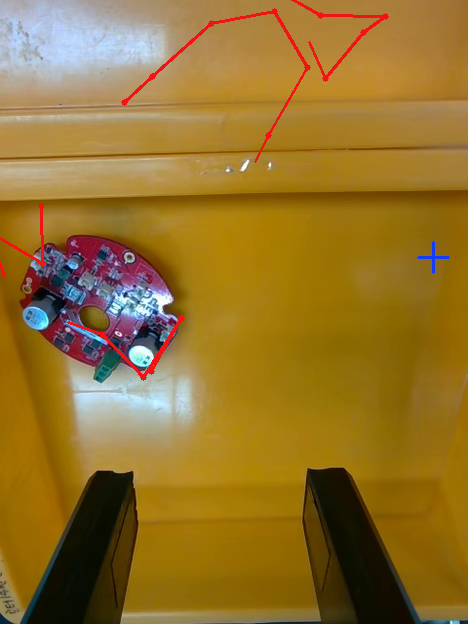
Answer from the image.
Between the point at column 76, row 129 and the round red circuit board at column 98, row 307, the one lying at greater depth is the round red circuit board at column 98, row 307.
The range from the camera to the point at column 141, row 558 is 297mm.
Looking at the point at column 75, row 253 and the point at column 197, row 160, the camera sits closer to the point at column 197, row 160.
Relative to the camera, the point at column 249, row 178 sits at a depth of 144mm.
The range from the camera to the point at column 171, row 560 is 295mm.
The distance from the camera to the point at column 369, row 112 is 135mm.
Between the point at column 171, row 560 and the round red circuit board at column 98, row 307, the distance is 212mm.
